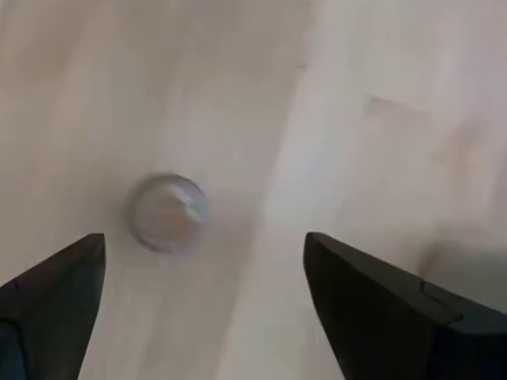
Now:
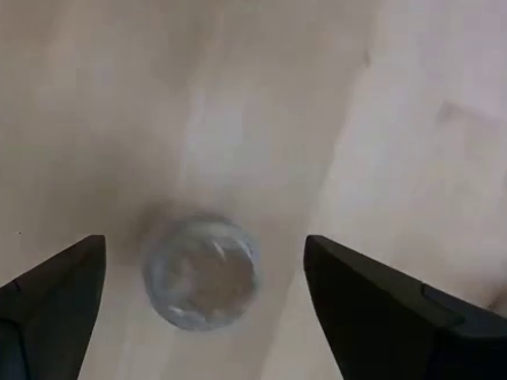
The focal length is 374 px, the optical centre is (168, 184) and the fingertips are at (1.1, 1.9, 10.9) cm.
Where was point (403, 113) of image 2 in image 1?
[337, 110]
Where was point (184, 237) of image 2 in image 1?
[158, 190]
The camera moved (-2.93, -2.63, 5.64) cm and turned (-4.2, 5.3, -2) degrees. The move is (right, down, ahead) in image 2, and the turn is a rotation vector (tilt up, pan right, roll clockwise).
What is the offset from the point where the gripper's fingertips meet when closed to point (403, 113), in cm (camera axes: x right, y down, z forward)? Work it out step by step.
Same point in image 1: (337, 110)
Lens distortion: small
Without the rotation = (337, 110) rotated by (4.2, -5.3, 2) degrees = (302, 90)
Parallax in x = 302 − 403 = -101 px
Pixels from centre = 302 − 168 = 134 px
Depth = (focal length × move right − pixels from centre × move ahead) / parallax = (374 × (-2.93) − 134 × 5.64) / (-101) = (-1095.82 − 755.76) / (-101) = -1851.58 / (-101) = 18.3 cm
Right of the camera ≈ 11.6 cm
Down from the camera ≈ -3.6 cm
Offset = (right, down, depth) − fingertips = (11.6, -3.6, 18.3) − (1.1, 1.9, 10.9) = (10.5, -5.5, 7.4) cm
If I closed now, would that point be between the fingertips? no
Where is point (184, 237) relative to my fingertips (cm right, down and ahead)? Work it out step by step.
Same point in image 1: (158, 190)
Lens distortion: small
Without the rotation = (158, 190) rotated by (4.2, -5.3, 2) degrees = (123, 162)
Parallax in y = 162 − 237 = -75 px
Pixels from centre = 162 − 184 = -22 px
Depth = (focal length × move down − pixels from centre × move ahead) / parallax = (374 × (-2.63) − (-22) × 5.64) / (-75) = (-983.62 − (-124.08)) / (-75) = -859.54 / (-75) = 11.5 cm
Right of the camera = (x − centre x) × depth / focal length = (184 − 168) × 11.5 / 374 = 0.5 cm
Down from the camera = (y − centre y) × depth / focal length = (237 − 184) × 11.5 / 374 = 1.6 cm
Offset = (right, down, depth) − fingertips = (0.5, 1.6, 11.5) − (1.1, 1.9, 10.9) = (-0.6, -0.3, 0.6) cm
If I closed now, would that point be between the fingertips? maybe
